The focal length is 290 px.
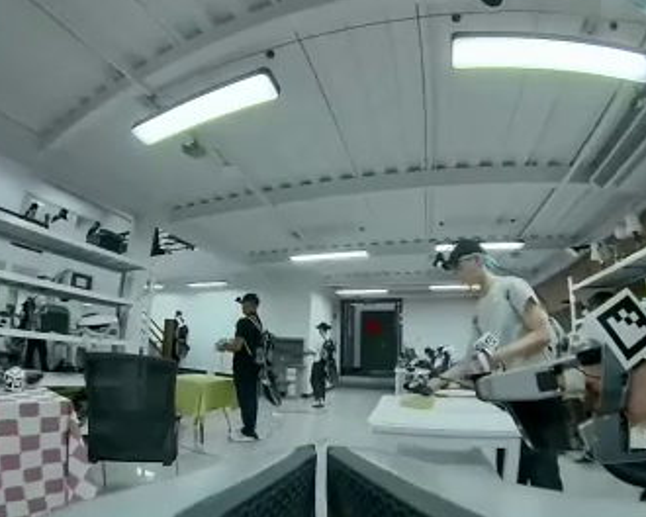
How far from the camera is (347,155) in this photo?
114.12 inches

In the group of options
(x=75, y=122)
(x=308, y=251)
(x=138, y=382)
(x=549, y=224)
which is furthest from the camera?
(x=308, y=251)

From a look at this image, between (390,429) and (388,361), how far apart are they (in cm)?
480.6

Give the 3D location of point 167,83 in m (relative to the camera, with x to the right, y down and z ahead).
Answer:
(-1.061, -1.251, 1.820)

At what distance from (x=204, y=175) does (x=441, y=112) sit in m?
2.502

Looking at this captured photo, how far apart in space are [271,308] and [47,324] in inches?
149.61

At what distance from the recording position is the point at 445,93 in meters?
2.055

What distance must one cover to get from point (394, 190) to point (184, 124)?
2108 mm

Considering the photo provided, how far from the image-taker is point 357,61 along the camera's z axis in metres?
1.885

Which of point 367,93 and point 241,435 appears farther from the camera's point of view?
point 241,435

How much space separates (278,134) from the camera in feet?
8.660

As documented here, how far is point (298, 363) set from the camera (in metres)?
5.198

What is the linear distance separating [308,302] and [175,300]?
2816 millimetres

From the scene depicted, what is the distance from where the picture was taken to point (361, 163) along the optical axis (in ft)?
9.916

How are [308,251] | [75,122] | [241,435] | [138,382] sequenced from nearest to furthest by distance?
[138,382] → [75,122] → [241,435] → [308,251]

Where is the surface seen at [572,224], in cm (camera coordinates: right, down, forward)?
(355.2, -60.5, 354.9)

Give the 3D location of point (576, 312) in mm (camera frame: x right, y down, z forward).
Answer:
(3261, 581, 3080)

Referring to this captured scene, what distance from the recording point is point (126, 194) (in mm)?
3277

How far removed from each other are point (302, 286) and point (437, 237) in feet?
8.184

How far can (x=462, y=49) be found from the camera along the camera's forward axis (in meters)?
1.334

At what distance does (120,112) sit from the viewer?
2.193 metres

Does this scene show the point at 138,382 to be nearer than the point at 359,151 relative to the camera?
Yes
